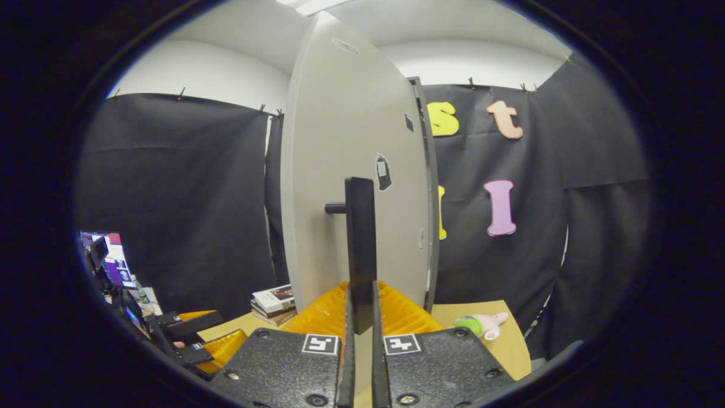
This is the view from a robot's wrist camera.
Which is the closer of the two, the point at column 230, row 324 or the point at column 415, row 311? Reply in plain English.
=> That would be the point at column 415, row 311.
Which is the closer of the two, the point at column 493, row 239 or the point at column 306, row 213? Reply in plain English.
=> That would be the point at column 306, row 213.
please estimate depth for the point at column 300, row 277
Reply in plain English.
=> Depth: 12 cm.
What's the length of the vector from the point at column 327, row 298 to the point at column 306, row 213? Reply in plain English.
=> Just about 7 cm.
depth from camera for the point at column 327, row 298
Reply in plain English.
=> The depth is 12 cm.
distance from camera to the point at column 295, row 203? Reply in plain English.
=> Roughly 13 cm from the viewpoint.
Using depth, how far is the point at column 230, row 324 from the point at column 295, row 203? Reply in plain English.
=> Somewhere around 81 cm.
